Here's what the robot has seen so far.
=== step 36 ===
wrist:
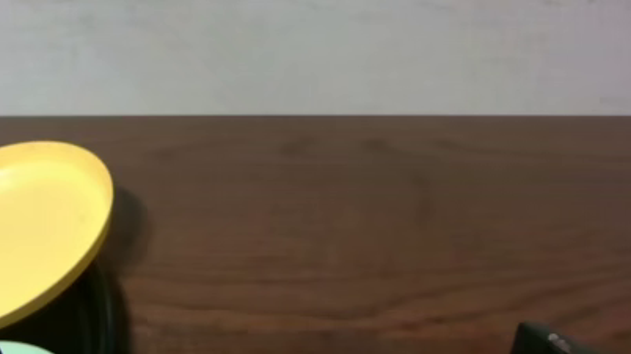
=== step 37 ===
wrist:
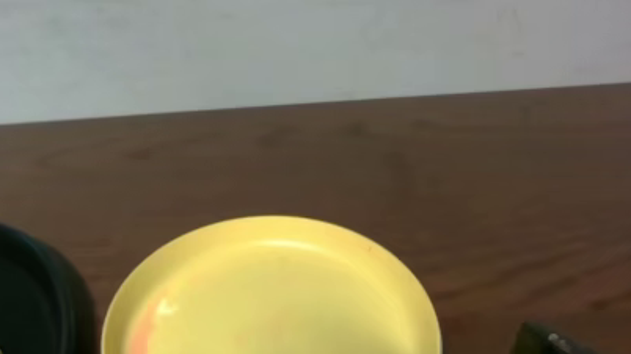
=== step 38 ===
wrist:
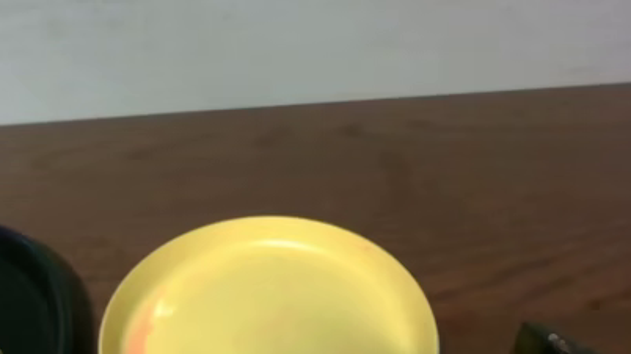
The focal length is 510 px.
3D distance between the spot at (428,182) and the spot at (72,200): 31.9 cm
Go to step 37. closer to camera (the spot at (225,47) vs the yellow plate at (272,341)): the yellow plate at (272,341)
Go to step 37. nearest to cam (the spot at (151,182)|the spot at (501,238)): the spot at (501,238)
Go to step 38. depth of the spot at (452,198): 44.0 cm
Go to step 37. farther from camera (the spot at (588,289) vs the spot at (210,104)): the spot at (210,104)
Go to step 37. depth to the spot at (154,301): 31.1 cm
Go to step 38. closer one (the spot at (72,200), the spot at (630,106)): the spot at (72,200)
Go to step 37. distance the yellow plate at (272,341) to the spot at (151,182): 22.9 cm
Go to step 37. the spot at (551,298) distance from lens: 34.2 cm
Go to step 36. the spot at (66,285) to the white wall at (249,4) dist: 36.9 cm
